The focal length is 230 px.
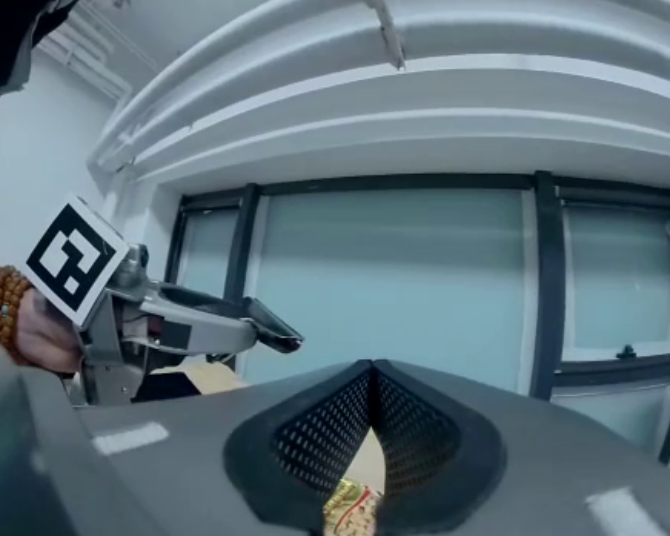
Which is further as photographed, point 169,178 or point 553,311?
point 169,178

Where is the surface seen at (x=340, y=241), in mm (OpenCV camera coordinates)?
(26, -135, 1202)

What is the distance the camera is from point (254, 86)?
82.9 cm

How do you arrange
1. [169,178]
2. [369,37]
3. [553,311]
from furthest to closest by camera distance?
[169,178], [553,311], [369,37]

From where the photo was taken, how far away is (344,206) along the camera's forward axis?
3.996 ft

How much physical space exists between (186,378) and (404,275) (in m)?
1.016

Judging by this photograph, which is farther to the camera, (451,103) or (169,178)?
(169,178)

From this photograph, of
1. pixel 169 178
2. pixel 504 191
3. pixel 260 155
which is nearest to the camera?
pixel 504 191

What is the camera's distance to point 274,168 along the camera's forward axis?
1.190m

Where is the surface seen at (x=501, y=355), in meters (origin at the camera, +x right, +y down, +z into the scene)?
(0.686, 0.388, 0.800)

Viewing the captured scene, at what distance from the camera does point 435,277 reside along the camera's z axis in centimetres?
97.0

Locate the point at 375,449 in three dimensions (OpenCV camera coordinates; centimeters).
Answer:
(9.4, 50.7, 55.7)

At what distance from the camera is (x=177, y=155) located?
152.8cm

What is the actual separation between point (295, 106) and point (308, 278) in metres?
0.865

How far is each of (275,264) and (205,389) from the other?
755 mm

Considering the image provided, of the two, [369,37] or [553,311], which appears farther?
[553,311]

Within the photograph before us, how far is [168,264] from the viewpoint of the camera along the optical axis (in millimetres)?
1815

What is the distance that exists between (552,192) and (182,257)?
251.5 cm

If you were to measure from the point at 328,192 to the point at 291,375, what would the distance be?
1.030m

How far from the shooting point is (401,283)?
1.035 metres

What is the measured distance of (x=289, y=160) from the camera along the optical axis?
108.3cm

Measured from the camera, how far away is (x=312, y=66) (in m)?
0.699

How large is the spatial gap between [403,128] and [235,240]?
1166 mm
